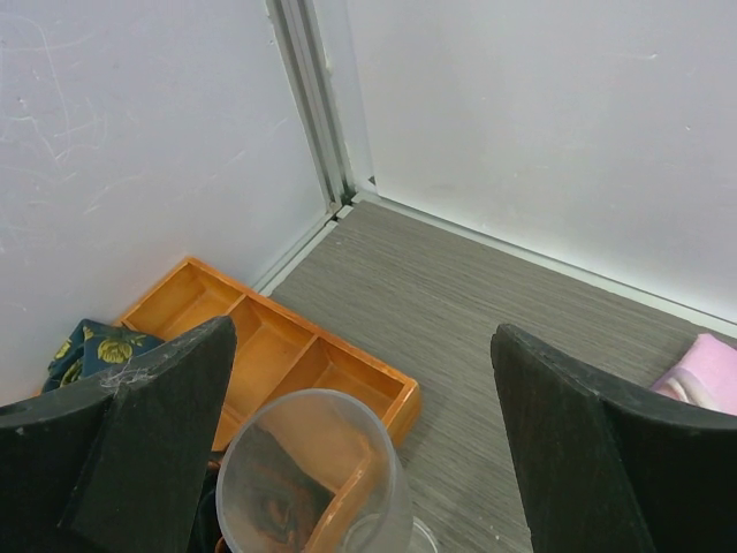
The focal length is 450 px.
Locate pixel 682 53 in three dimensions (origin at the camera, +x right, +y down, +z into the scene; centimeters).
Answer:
(18.8, -13.5, 26.8)

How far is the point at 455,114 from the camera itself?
1.300 ft

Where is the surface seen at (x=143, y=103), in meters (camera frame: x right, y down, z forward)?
(-0.175, -0.136, 0.347)

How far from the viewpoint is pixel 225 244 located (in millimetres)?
469

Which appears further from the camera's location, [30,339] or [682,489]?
[30,339]

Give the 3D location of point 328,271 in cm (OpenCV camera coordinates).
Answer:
(-4.1, -0.7, 46.2)

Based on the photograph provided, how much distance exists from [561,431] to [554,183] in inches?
12.96

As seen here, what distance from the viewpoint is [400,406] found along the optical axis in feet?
1.01

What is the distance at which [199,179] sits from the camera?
0.41 meters

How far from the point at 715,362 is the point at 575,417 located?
0.978 ft

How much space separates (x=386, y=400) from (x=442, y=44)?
11.29 inches

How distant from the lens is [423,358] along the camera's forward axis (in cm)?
38.1

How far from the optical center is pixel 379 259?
461 mm

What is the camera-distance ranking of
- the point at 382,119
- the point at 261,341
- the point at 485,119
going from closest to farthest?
the point at 485,119, the point at 261,341, the point at 382,119

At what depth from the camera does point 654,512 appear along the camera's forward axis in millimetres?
68

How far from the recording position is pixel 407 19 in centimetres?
36.0

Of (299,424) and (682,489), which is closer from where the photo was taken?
(682,489)

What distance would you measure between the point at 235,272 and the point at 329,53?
0.24 m

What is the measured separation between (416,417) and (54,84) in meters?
0.34

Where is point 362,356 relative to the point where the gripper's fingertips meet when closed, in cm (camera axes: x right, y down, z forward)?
(-0.3, 4.1, 18.7)

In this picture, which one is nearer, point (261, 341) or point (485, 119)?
point (485, 119)

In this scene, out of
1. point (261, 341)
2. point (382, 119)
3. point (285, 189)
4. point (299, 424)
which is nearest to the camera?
point (299, 424)

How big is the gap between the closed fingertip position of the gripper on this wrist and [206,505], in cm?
21.4

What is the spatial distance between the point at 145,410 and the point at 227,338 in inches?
2.10

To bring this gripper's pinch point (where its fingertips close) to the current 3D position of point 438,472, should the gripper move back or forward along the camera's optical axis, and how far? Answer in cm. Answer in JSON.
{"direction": "forward", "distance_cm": 17.2}

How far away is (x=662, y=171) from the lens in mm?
322

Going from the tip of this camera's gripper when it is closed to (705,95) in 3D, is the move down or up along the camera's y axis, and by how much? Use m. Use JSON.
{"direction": "up", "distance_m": 0.130}
